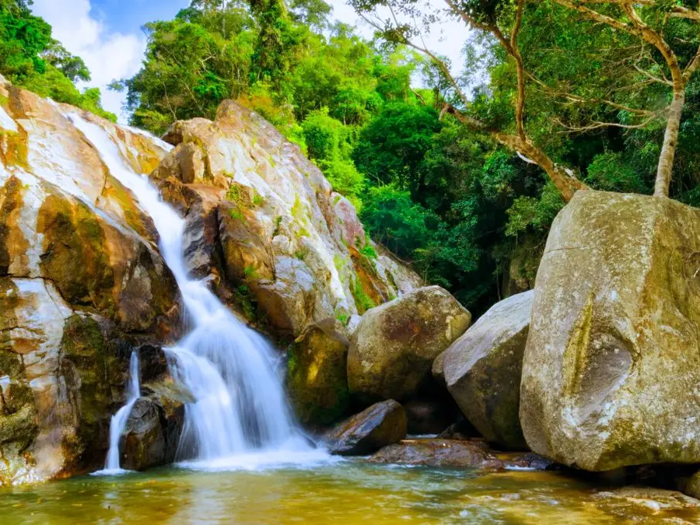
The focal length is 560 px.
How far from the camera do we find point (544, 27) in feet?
35.5

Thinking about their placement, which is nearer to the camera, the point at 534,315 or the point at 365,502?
the point at 365,502

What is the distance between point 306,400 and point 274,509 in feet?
16.8

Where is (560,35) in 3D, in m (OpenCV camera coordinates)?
(4.51, -4.86, 11.85)

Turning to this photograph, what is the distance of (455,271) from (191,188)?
1512 centimetres

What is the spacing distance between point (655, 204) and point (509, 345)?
113 inches

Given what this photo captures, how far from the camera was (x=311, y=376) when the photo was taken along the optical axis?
1093 cm

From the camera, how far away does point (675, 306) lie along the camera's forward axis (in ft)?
21.2

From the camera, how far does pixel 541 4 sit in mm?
10587

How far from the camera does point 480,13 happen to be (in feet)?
23.5

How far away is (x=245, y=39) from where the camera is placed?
32054 millimetres

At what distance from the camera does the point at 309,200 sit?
827 inches

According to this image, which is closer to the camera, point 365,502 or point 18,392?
point 365,502

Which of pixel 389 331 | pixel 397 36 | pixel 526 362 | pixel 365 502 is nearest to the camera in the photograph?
pixel 365 502

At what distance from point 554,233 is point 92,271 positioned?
24.6ft

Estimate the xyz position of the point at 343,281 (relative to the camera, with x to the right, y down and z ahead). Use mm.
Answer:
(-204, 618, 18690)

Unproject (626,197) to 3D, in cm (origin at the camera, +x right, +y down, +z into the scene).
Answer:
(356, -84, 708)

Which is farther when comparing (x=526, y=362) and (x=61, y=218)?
(x=61, y=218)

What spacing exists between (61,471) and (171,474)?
1.39 m

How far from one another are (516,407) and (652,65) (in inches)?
354

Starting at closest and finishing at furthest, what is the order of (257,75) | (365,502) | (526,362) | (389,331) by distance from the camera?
(365,502) → (526,362) → (389,331) → (257,75)

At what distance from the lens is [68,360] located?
8476 mm

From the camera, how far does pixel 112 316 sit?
9865 millimetres
